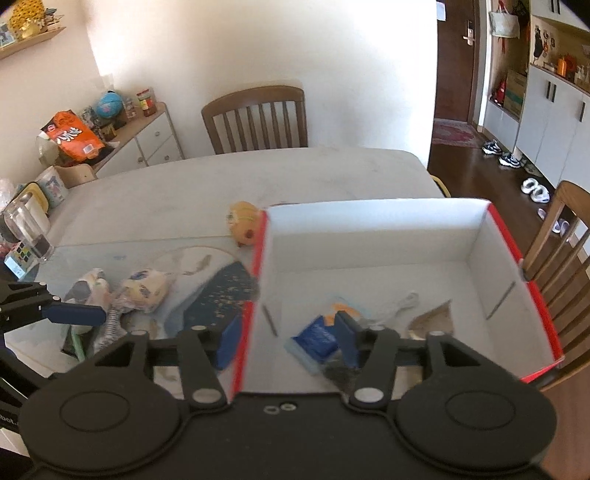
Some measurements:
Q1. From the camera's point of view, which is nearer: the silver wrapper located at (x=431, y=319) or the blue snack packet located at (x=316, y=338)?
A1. the silver wrapper

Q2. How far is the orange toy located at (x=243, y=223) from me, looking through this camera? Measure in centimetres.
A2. 40.1 cm

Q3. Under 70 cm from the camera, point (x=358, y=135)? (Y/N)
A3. N

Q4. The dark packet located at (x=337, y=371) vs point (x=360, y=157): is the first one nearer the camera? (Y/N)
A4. Y

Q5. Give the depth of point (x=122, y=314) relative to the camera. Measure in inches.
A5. 14.3 in

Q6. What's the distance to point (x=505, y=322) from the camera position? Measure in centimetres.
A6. 23.1 cm

